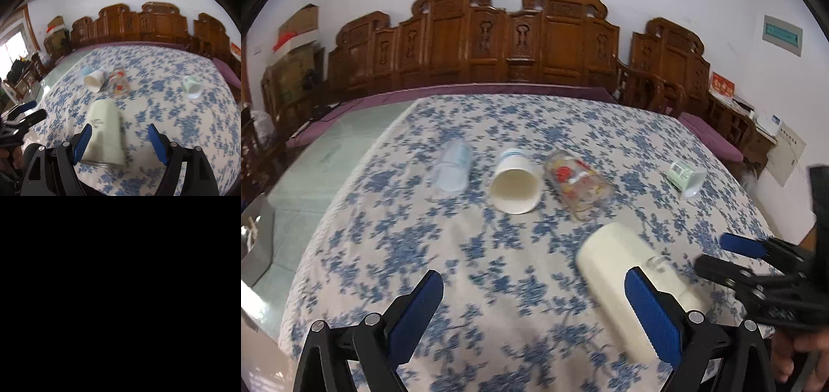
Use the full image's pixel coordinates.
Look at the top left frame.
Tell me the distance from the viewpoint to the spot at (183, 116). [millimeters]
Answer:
208 millimetres
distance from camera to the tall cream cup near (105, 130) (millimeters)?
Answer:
155 millimetres
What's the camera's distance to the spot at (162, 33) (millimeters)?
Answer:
880 millimetres
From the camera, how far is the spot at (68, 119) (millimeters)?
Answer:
269 millimetres
